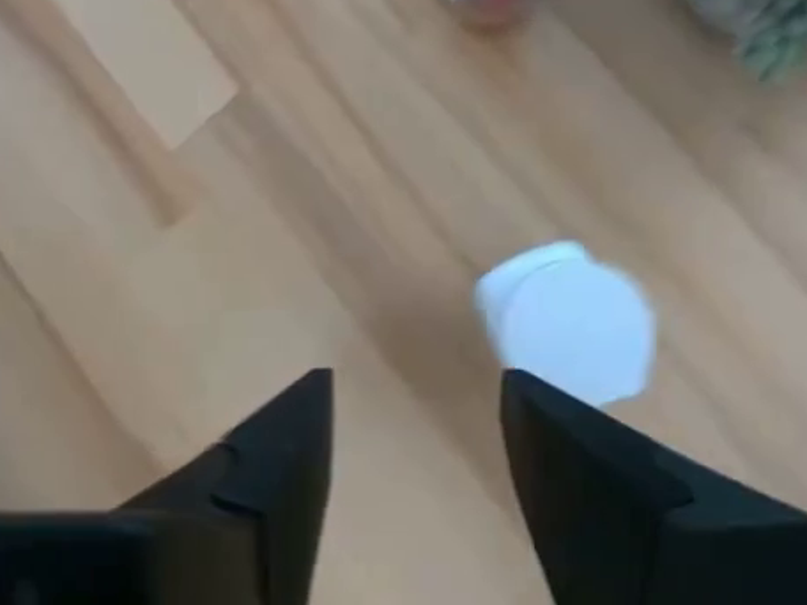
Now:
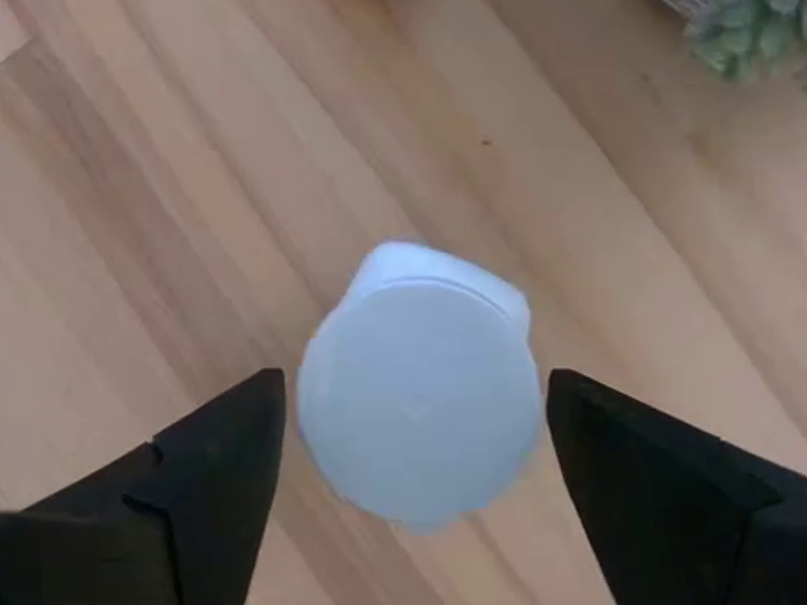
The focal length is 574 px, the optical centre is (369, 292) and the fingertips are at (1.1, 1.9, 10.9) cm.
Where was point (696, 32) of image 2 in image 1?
[739, 52]
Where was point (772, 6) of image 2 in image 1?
[788, 33]
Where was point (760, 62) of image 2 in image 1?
[784, 68]
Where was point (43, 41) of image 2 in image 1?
[250, 88]
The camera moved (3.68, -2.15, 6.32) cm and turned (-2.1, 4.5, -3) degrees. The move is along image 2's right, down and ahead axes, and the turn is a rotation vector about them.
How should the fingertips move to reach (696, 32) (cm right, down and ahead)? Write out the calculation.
Same point in image 1: (739, 52)
Lens distortion: small
Without the rotation = (739, 52) rotated by (2.1, -4.5, 3) degrees = (695, 57)
Parallax in y = 57 - 32 = 25 px
Pixels from centre = 57 - 292 = -235 px
Depth = (focal length · move down - pixels from centre · move ahead) / parallax = (574 · (-2.15) - (-235) · 6.32) / 25 = (-1234.1 - (-1485.2)) / 25 = 251.1 / 25 = 10.0 cm
Right of the camera = (x - centre x) · depth / focal length = (696 - 369) · 10.0 / 574 = 5.7 cm
Down from the camera = (y - centre y) · depth / focal length = (32 - 292) · 10.0 / 574 = -4.5 cm
Offset = (right, down, depth) - fingertips = (5.7, -4.5, 10.0) - (1.1, 1.9, 10.9) = (4.6, -6.4, -0.9) cm
Would closing now pinch that exact spot? no
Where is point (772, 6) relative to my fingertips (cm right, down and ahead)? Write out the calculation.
Same point in image 1: (788, 33)
Lens distortion: small
Without the rotation = (788, 33) rotated by (2.1, -4.5, 3) degrees = (741, 42)
Parallax in y = 42 - 6 = 36 px
Pixels from centre = 42 - 292 = -250 px
Depth = (focal length · move down - pixels from centre · move ahead) / parallax = (574 · (-2.15) - (-250) · 6.32) / 36 = (-1234.1 - (-1580)) / 36 = 345.9 / 36 = 9.6 cm
Right of the camera = (x - centre x) · depth / focal length = (772 - 369) · 9.6 / 574 = 6.7 cm
Down from the camera = (y - centre y) · depth / focal length = (6 - 292) · 9.6 / 574 = -4.8 cm
Offset = (right, down, depth) - fingertips = (6.7, -4.8, 9.6) - (1.1, 1.9, 10.9) = (5.6, -6.7, -1.3) cm
Would closing now pinch that exact spot? no
